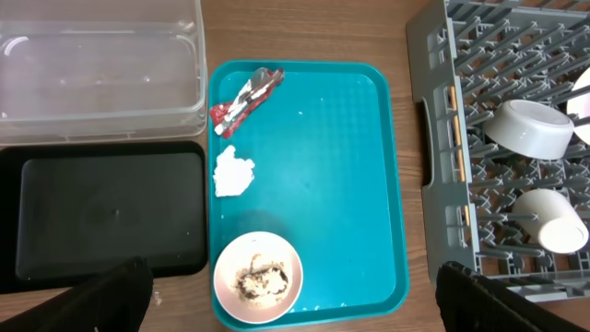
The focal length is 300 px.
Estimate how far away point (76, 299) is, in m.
0.065
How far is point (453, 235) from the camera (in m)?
0.445
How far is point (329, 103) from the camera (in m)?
0.511
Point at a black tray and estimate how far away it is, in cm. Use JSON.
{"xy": [103, 202], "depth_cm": 43.1}
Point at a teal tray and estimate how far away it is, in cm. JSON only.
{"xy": [320, 198], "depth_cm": 48.4}
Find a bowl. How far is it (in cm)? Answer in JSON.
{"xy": [254, 244], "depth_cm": 43.3}
